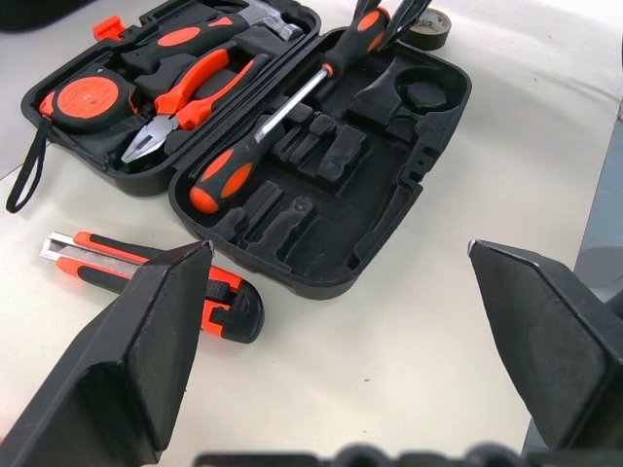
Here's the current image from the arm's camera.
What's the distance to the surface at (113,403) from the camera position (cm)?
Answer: 6.1cm
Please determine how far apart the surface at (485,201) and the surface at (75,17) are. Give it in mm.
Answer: 438mm
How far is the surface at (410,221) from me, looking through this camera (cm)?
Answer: 27.8cm
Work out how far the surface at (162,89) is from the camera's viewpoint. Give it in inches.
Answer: 11.9in
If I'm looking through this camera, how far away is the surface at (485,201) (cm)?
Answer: 29.0cm
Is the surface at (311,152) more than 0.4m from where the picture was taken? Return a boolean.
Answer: false
